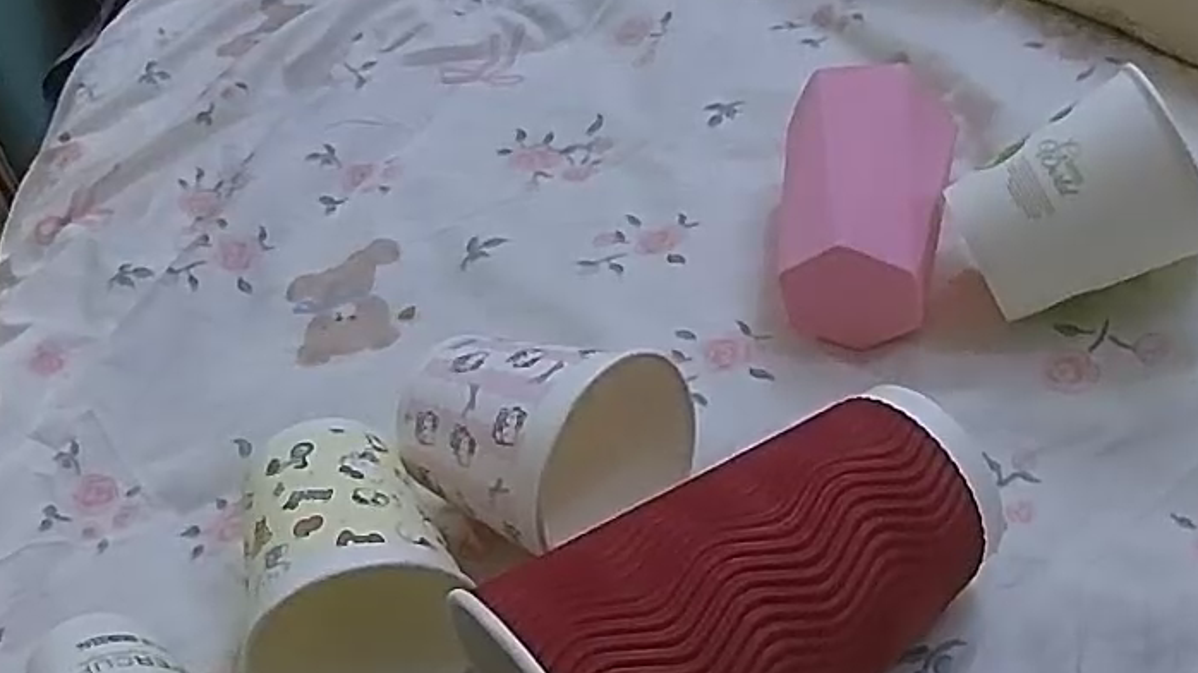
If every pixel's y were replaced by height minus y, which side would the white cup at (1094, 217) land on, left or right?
right
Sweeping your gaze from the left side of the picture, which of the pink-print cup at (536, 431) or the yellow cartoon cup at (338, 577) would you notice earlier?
the yellow cartoon cup
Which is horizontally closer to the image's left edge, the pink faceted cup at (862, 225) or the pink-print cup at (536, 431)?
the pink-print cup
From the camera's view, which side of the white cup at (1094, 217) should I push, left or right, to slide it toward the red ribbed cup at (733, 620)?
right
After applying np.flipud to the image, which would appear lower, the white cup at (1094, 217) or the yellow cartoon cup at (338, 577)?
the white cup
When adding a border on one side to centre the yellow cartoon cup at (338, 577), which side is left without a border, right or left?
right
